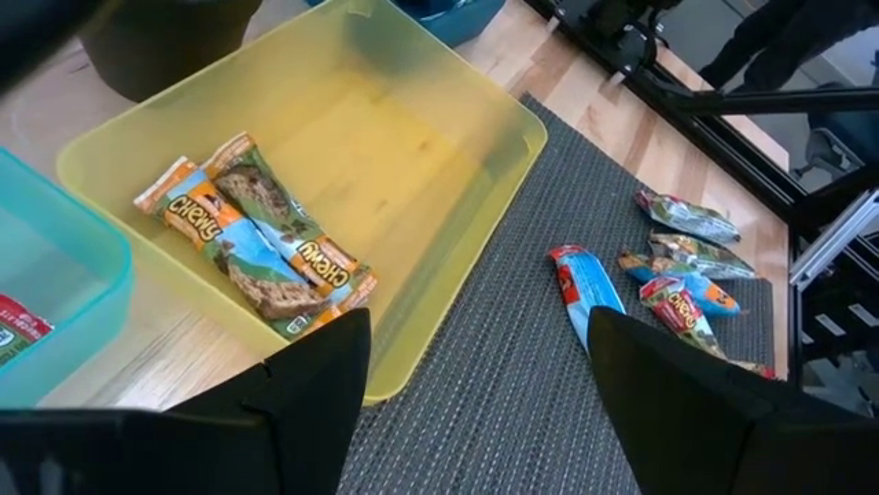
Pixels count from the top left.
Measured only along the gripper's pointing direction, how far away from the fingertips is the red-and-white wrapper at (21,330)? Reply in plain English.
The forward distance from the fingertips along the tool axis to the red-and-white wrapper at (21,330) is 0.081m.
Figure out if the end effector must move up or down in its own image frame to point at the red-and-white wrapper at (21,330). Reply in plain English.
To point right at the red-and-white wrapper at (21,330), the image-frame shift for the gripper is down.
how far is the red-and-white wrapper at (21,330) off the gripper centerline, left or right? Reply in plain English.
I need to move sideways to line up with the red-and-white wrapper at (21,330), and the move is 0.204m to the left.
